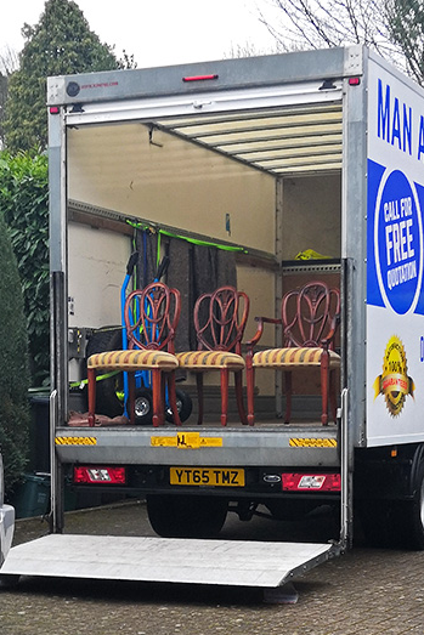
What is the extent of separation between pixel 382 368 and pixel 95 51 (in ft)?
95.0

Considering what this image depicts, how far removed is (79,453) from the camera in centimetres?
793

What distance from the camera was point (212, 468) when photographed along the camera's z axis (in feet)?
25.3

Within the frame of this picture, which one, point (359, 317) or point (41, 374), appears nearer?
point (359, 317)

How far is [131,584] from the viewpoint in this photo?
7.51 meters

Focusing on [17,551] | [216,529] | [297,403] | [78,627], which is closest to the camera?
[78,627]

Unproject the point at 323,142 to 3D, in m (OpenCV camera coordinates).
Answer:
(0.98, -1.54, 10.73)

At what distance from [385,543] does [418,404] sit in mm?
1032

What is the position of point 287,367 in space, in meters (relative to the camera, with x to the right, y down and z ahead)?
(0.51, 0.34, 8.25)

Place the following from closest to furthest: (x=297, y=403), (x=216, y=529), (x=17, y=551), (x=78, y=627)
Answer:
(x=78, y=627) < (x=17, y=551) < (x=216, y=529) < (x=297, y=403)

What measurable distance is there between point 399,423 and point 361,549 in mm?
1191

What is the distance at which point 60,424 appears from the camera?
7987 mm

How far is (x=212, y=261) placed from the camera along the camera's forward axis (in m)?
10.4

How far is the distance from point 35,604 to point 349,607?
1.75m

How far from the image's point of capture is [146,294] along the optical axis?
8855 mm

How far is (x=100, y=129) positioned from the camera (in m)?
8.63

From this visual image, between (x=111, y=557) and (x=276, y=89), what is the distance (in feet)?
10.00

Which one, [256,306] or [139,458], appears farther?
[256,306]

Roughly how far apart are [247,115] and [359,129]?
1905 millimetres

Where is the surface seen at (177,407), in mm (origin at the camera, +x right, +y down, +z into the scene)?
(-265, 700, 9491)

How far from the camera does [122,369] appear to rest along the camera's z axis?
8.17m

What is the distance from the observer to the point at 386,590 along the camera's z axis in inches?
282

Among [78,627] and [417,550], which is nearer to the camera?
[78,627]
